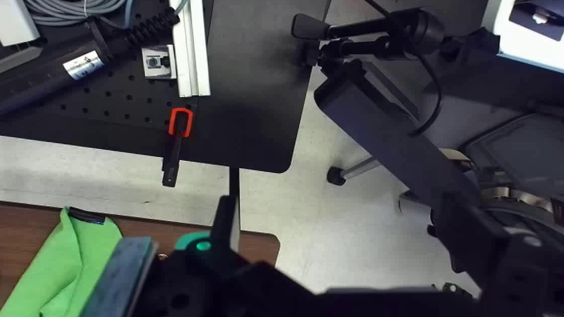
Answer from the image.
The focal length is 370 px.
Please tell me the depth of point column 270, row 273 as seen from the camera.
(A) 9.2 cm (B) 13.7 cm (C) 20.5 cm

(A) 9.2 cm

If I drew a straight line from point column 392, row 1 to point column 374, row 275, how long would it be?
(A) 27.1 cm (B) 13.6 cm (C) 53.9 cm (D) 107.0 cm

(D) 107.0 cm

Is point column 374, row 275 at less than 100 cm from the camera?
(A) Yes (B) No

(B) No

